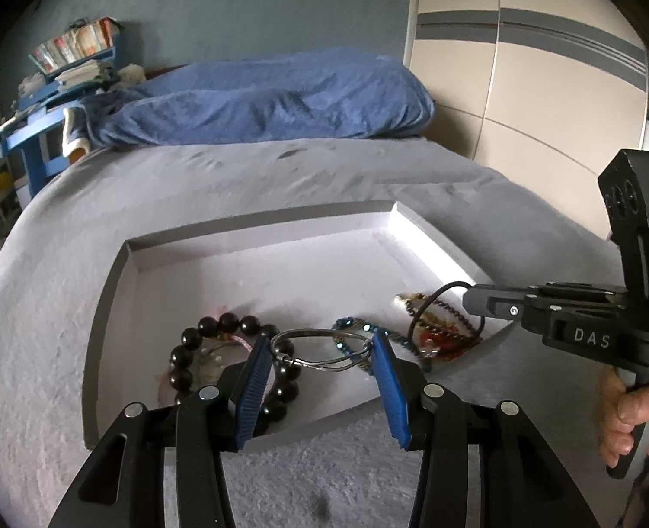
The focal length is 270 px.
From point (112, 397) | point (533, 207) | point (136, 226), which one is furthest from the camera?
point (533, 207)

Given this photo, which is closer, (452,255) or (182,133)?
(452,255)

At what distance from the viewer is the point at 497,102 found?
3.319 ft

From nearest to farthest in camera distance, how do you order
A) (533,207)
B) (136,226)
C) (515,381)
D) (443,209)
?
(515,381)
(136,226)
(443,209)
(533,207)

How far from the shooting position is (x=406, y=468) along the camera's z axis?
0.358ft

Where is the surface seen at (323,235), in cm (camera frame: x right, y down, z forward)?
(-0.1, -3.0, 28.0)

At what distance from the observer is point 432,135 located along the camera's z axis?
1.552 meters

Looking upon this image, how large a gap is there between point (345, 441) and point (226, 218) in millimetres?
203

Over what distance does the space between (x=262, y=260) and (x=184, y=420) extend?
0.191m

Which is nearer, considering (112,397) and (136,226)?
(112,397)

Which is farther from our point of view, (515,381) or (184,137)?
(184,137)

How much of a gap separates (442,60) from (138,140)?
5.807 feet

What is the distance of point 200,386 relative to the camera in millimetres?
133

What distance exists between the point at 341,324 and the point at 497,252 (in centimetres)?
25.5

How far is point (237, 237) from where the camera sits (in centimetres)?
24.3

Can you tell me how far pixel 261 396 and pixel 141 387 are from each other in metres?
0.105

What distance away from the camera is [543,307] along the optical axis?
0.104 m

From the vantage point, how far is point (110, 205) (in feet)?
1.104

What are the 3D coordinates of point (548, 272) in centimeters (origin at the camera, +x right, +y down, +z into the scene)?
(31.8, 0.7, 27.8)

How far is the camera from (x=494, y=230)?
356 mm

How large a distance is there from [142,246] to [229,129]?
0.697m

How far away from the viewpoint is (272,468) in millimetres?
107

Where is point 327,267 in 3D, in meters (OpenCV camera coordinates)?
(0.003, 0.003, 0.243)
